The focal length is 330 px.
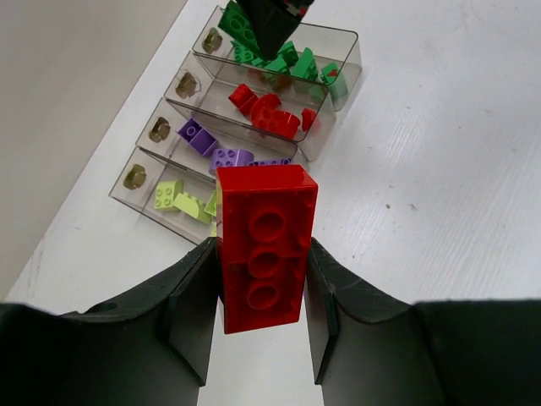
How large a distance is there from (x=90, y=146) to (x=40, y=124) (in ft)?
0.288

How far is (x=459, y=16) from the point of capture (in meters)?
0.419

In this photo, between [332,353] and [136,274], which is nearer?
[332,353]

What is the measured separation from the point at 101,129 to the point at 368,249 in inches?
19.31

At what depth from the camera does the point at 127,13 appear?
528 mm

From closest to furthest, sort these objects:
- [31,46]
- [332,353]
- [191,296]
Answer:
[332,353] → [191,296] → [31,46]

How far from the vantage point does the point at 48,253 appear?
55.1 cm

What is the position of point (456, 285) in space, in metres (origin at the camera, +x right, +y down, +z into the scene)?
(0.189, 0.080, 0.339)

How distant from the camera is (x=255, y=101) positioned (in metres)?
0.471

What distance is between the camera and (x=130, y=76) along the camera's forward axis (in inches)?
22.80

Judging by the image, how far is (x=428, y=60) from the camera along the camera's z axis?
0.417 metres

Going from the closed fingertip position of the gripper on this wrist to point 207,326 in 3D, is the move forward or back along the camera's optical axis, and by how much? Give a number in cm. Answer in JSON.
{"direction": "back", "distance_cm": 3.4}

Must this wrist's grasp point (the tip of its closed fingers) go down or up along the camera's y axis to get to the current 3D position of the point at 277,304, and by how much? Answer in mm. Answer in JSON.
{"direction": "down", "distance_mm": 20}

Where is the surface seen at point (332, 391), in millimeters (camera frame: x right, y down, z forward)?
(14, 42, 75)

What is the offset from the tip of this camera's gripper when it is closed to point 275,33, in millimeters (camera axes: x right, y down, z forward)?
(9, -175, 151)

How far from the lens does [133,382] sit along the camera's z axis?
6.2 cm

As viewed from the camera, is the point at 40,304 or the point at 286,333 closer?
the point at 286,333

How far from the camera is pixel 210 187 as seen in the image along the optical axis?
47.5cm

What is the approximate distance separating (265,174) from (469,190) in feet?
1.085

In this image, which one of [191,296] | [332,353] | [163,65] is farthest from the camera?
[163,65]

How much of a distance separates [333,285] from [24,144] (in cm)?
56.0

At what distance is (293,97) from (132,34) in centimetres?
31.1

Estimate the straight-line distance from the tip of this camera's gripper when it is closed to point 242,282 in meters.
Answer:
0.035

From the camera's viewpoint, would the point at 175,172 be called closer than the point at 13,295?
Yes

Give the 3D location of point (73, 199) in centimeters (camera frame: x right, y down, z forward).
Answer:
(-34.3, -1.5, 56.5)

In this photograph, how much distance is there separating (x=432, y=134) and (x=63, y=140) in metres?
0.544

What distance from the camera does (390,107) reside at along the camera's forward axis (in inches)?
16.41
